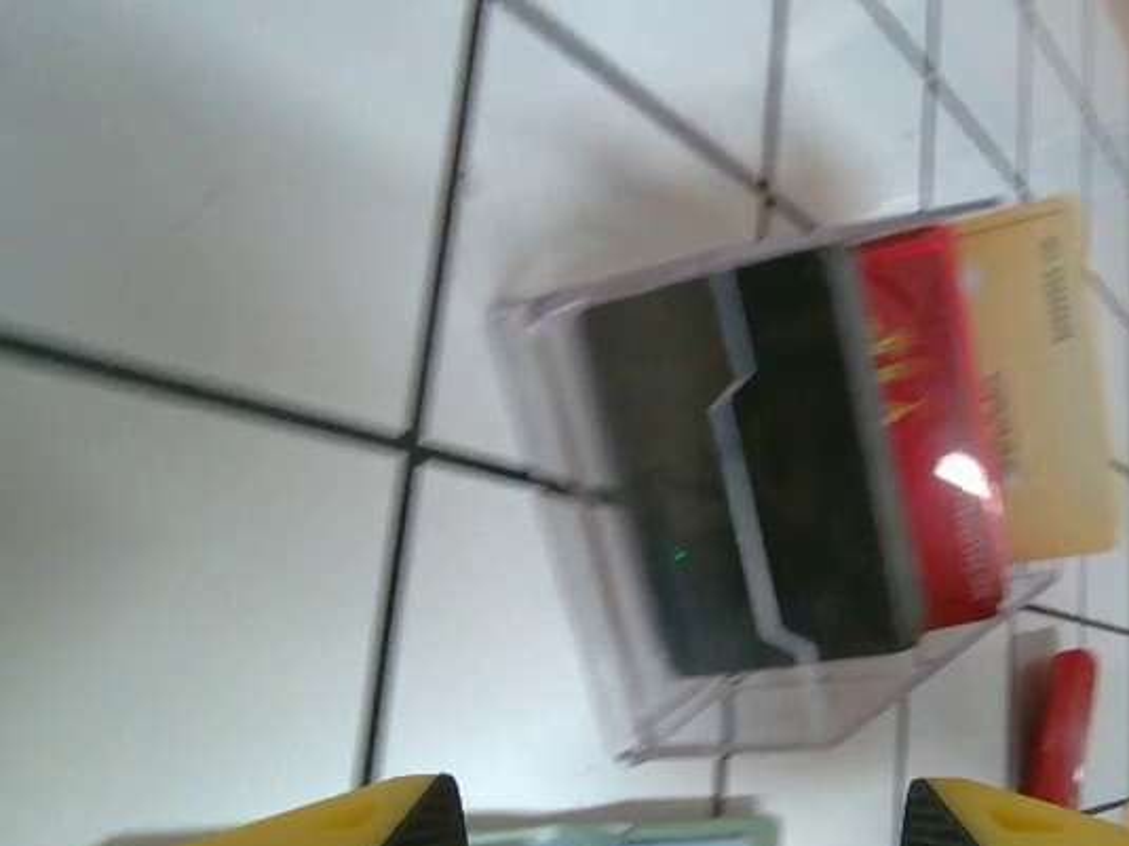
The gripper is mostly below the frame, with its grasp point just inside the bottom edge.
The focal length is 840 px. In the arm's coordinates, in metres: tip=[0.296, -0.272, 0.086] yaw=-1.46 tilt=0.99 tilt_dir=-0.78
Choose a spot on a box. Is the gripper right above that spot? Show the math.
Box: pixel (1039, 363)
Where the gripper would land: (343, 736)
Error right in the image ≈ 0.139 m
Error up in the image ≈ 0.081 m
Image right, in the arm's axes = (cos(yaw), sin(yaw)) = (cos(-1.46), sin(-1.46)) = (0.111, -0.994)
Image up, in the arm's axes = (-sin(yaw), cos(yaw)) = (0.994, 0.111)
Move = error right × image right + error up × image up = 0.139 × (0.111, -0.994) + 0.081 × (0.994, 0.111) = (0.096, -0.129) m
Goal = tip + move = (0.296, -0.272) + (0.096, -0.129) = (0.392, -0.401) m
Length of the move = √(0.096² + (-0.129)²) = 0.161 m
Lined up (within 0.02 m)? 0.161 ≥ 0.02, so no
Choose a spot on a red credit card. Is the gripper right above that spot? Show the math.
Red credit card: pixel (912, 273)
Where the gripper would land: (343, 736)
Error right in the image ≈ 0.094 m
Error up in the image ≈ 0.094 m
Image right, in the arm's axes = (cos(yaw), sin(yaw)) = (cos(-1.46), sin(-1.46)) = (0.111, -0.994)
Image up, in the arm's axes = (-sin(yaw), cos(yaw)) = (0.994, 0.111)
Move = error right × image right + error up × image up = 0.094 × (0.111, -0.994) + 0.094 × (0.994, 0.111) = (0.104, -0.083) m
Goal = tip + move = (0.296, -0.272) + (0.104, -0.083) = (0.400, -0.355) m
Length of the move = √(0.104² + (-0.083)²) = 0.133 m
Lined up (within 0.02 m)? 0.133 ≥ 0.02, so no
